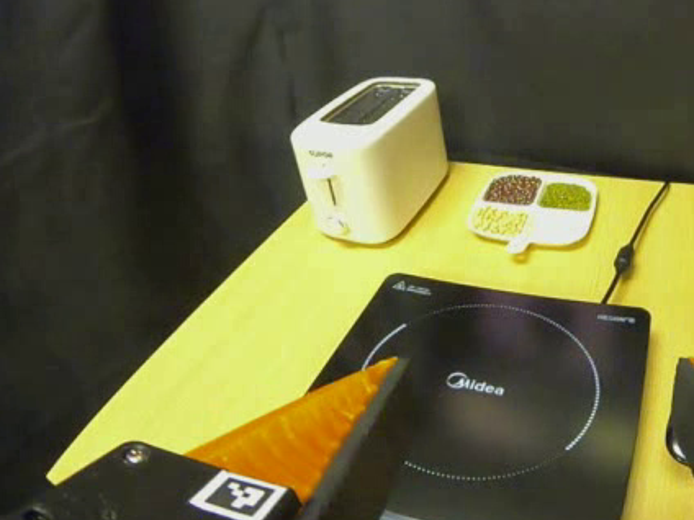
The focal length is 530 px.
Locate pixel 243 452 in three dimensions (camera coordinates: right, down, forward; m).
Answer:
(-0.028, 0.051, 0.114)

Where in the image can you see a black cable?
(642,218)

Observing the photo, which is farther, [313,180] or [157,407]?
[313,180]

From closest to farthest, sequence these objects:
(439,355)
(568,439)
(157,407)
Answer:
(568,439)
(439,355)
(157,407)

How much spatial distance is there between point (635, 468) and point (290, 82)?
0.752m

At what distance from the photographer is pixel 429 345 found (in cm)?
45.2

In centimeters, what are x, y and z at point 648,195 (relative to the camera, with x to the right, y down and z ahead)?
(38.9, -8.6, 59.2)

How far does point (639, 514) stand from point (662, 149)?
1.686 ft

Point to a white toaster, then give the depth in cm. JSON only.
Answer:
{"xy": [369, 156], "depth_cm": 57.5}

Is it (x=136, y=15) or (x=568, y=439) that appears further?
(x=136, y=15)

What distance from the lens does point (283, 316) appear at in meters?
0.588

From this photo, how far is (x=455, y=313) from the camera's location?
472mm

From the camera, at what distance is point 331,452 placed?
11.4cm

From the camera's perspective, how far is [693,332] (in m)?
0.422

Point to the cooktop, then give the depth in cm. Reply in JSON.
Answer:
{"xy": [495, 398], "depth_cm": 39.1}

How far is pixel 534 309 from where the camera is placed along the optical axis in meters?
0.450

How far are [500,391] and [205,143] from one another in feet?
1.966

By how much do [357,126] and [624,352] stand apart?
0.403 meters

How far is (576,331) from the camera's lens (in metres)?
0.418

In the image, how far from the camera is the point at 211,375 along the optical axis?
1.764 feet
